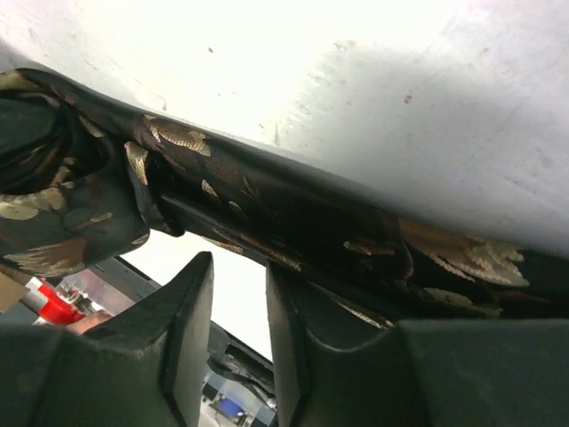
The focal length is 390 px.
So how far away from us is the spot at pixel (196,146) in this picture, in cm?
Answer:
10.8 centimeters.
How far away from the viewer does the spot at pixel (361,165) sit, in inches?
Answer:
3.6 inches.
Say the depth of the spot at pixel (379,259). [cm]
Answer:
10.0 centimeters.
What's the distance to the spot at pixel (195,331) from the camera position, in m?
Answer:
0.095 meters.
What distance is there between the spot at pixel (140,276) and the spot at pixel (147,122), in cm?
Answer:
25.7 centimeters.
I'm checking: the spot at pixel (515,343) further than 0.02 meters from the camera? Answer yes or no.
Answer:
Yes.
